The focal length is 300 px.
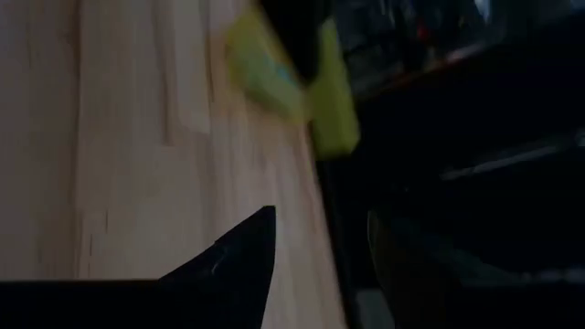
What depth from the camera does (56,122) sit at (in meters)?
0.21

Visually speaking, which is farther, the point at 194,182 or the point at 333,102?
the point at 194,182

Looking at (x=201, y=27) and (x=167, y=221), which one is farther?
(x=201, y=27)

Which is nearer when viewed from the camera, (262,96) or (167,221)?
(167,221)

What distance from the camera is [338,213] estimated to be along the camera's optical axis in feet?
1.74

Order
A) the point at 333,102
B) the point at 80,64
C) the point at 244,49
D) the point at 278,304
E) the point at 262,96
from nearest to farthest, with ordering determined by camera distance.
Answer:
the point at 333,102, the point at 80,64, the point at 278,304, the point at 244,49, the point at 262,96

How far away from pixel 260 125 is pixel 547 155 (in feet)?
4.87

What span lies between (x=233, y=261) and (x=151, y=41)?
1.039 ft

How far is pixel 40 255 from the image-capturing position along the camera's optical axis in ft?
0.60

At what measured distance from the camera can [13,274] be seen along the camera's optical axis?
0.17 m

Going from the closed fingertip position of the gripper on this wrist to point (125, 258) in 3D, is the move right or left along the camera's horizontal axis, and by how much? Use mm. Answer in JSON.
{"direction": "left", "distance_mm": 140}

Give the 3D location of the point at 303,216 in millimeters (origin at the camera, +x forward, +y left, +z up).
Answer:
(467, -14, -77)

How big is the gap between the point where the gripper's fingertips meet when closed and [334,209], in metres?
0.43

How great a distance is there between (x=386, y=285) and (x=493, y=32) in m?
2.89

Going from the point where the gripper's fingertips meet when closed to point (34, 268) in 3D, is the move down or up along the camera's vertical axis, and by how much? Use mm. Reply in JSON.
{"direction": "down", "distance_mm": 44}

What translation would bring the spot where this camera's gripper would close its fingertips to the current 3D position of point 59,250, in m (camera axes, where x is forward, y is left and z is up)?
(0.083, 0.165, -0.037)

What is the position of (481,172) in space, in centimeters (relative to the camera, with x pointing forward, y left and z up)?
(143.5, -90.8, -2.6)

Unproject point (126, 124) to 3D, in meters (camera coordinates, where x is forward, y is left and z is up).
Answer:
(0.258, 0.148, 0.037)

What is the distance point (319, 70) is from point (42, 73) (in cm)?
20.2

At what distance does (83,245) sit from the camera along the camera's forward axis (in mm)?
205

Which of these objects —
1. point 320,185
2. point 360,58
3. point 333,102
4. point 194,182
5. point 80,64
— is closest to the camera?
point 333,102

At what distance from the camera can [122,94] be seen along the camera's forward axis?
26.2 cm

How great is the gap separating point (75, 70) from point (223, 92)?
171 mm

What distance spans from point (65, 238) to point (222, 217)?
14.6 centimetres

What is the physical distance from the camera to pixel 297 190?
1.549 feet

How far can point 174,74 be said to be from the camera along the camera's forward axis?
0.32 m

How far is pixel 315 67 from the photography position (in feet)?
0.56
